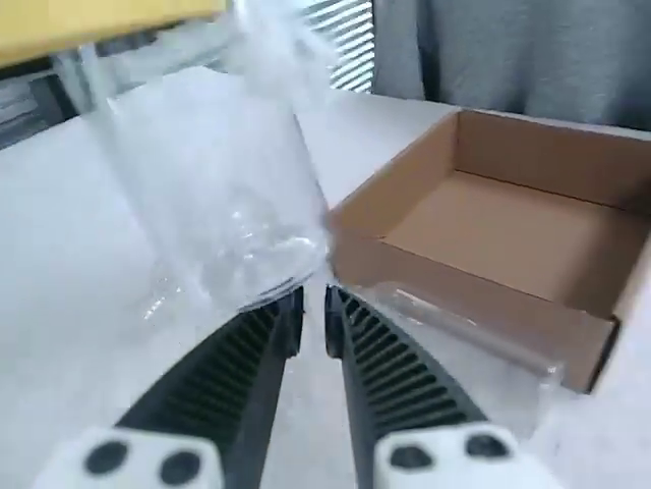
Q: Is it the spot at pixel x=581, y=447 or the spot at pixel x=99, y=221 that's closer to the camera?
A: spot at pixel x=581, y=447
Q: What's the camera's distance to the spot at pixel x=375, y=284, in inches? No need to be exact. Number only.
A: 13
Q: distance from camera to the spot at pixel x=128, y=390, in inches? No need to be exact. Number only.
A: 11
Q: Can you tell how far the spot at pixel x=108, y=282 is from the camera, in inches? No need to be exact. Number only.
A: 14
